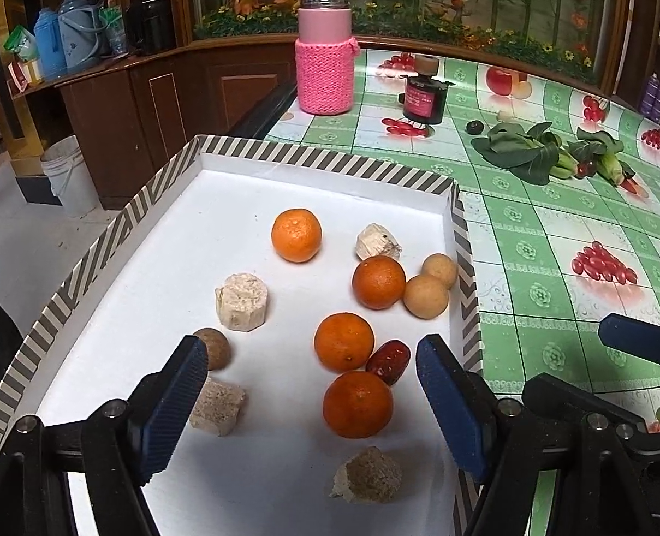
Q1. What depth would a depth sensor at the camera report for pixel (388, 100)?
A: 24.5 centimetres
B: 47.2 centimetres
A1. B

Q2. What depth would a depth sensor at the camera report for pixel (577, 264)?
A: 24.0 centimetres
B: 12.2 centimetres
A2. A

Q3. What depth would a depth sensor at the camera report for pixel (379, 207)?
A: 109.0 centimetres
B: 54.0 centimetres
C: 26.8 centimetres
A3. C

Q4. What depth would a depth sensor at the camera report for pixel (375, 257)?
A: 12.6 centimetres
B: 19.6 centimetres
A4. B

Q5. What depth would a depth sensor at the camera report for pixel (183, 112)?
A: 256.2 centimetres
B: 121.0 centimetres
A5. B

Q6. What depth would a depth sensor at the camera report for pixel (293, 294)?
A: 31.8 centimetres
B: 49.2 centimetres
C: 20.5 centimetres
A6. C

Q7. How distant is pixel (375, 257) from pixel (183, 112)?
A: 136.1 centimetres
B: 70.2 centimetres
A7. A

